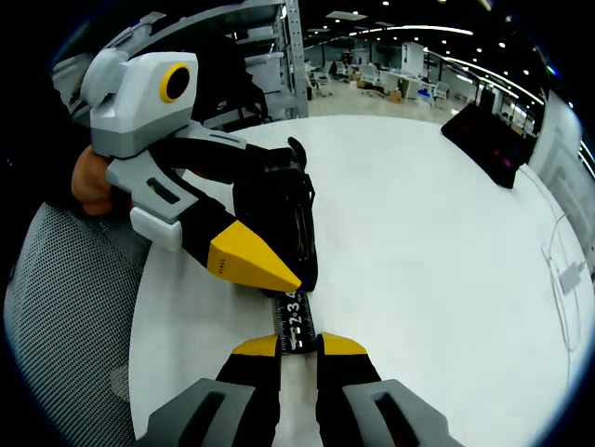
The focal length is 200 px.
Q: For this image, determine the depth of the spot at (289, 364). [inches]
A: 4.6 inches
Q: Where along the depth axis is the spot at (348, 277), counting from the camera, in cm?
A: 15.4 centimeters
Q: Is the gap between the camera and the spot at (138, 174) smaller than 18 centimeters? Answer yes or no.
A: yes
